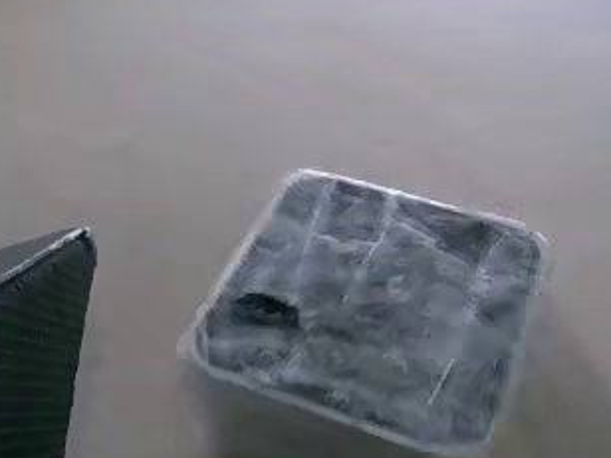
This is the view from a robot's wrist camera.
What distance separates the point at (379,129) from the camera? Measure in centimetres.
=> Estimated at 17.0 centimetres.
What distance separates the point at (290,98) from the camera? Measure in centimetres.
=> Estimated at 17.9 centimetres.
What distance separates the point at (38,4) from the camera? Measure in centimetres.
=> Estimated at 20.9 centimetres.
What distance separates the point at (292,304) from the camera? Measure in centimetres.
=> Estimated at 10.9 centimetres.
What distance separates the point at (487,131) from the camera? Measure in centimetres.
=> Estimated at 17.0 centimetres.
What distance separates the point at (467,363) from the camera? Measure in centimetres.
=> Estimated at 10.1 centimetres.
